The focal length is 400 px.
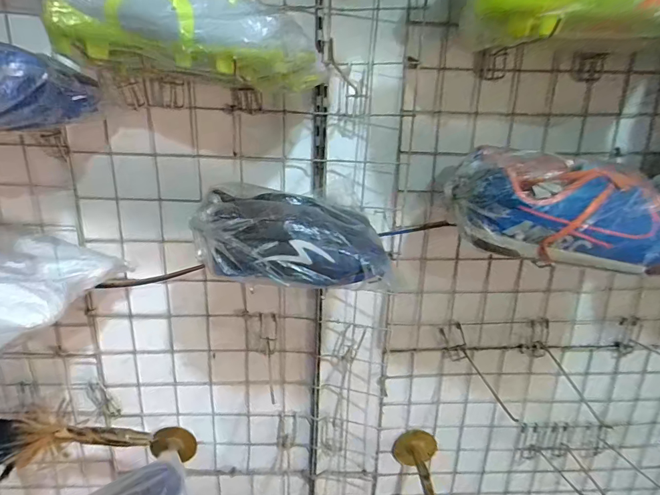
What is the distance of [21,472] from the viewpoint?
2.128 ft

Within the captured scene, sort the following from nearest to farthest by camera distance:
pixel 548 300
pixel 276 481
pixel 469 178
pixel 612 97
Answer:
pixel 469 178 < pixel 612 97 < pixel 548 300 < pixel 276 481

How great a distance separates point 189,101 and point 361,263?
30.5 cm

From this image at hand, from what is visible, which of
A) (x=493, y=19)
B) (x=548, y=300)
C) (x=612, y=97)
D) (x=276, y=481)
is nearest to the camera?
(x=493, y=19)

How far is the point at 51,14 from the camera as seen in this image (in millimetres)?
328

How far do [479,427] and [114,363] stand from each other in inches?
24.03

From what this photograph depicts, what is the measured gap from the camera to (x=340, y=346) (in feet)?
2.043

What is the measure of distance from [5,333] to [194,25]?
0.339 meters

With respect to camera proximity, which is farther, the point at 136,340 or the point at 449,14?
the point at 136,340

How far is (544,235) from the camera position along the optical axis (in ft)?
1.338

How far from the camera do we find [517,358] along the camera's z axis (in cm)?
66.4

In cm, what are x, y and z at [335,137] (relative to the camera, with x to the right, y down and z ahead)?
(0.6, -14.6, 53.2)

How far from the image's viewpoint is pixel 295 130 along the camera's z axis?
52.3 centimetres

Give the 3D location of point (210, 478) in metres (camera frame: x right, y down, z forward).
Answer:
(-0.207, 0.398, 0.679)

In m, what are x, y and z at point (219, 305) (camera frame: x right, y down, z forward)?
(-0.166, 0.086, 0.590)

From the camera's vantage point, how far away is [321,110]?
1.676 ft

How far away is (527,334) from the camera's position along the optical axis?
65.3 cm

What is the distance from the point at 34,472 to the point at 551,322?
88.4cm

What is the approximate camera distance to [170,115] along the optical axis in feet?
1.636

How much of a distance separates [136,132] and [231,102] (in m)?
0.129

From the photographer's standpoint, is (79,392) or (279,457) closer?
(79,392)

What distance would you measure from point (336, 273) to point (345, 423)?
1.209 ft

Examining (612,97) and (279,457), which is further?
(279,457)
